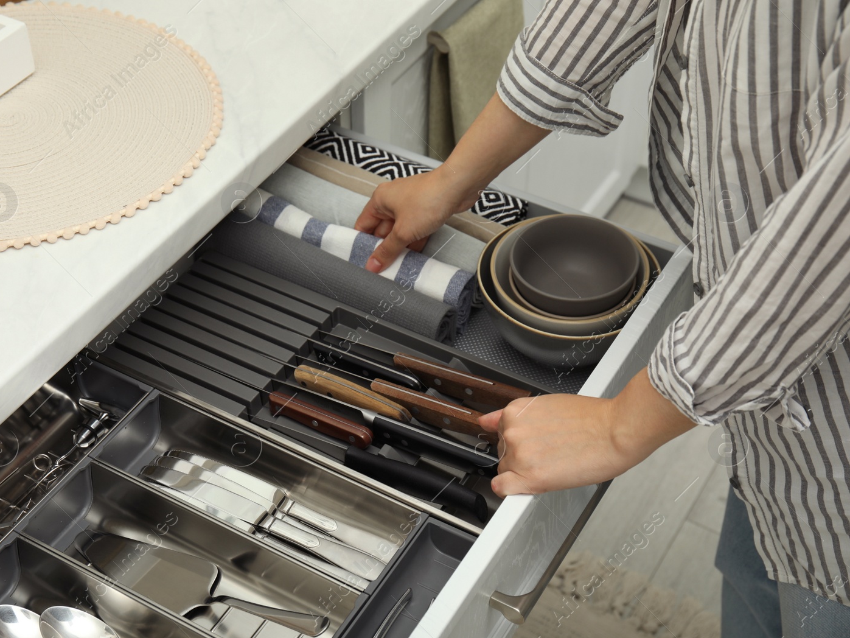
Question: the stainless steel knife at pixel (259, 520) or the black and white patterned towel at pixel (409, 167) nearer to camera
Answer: The stainless steel knife

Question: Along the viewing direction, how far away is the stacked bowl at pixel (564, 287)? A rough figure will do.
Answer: Approximately 122 cm

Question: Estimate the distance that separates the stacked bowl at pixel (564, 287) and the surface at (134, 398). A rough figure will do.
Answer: Approximately 42 cm

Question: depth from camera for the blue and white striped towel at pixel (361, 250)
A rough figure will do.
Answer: Approximately 125 cm

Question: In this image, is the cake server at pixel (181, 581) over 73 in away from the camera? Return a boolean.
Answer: False

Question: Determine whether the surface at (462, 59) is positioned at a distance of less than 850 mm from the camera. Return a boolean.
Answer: False

